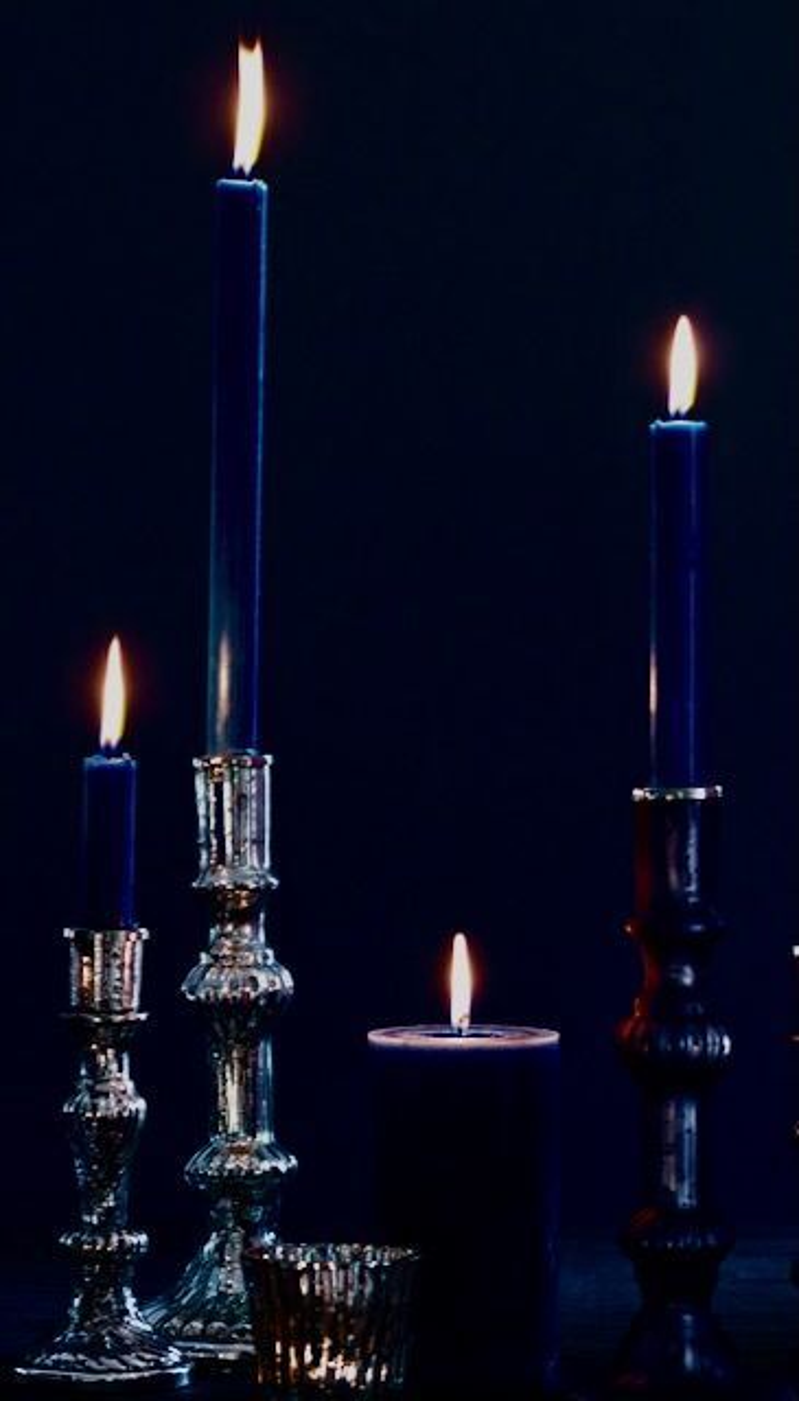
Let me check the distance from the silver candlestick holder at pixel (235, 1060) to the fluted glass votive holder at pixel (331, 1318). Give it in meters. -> Approximately 0.197 m.
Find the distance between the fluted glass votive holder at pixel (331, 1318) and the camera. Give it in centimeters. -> It's roughly 165.4 cm from the lens.
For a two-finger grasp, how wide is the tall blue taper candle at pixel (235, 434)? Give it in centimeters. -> Best guess: 2.0 cm.
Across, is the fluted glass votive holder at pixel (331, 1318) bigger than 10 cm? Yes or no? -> no
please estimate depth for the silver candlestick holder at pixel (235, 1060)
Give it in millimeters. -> The depth is 1825 mm.
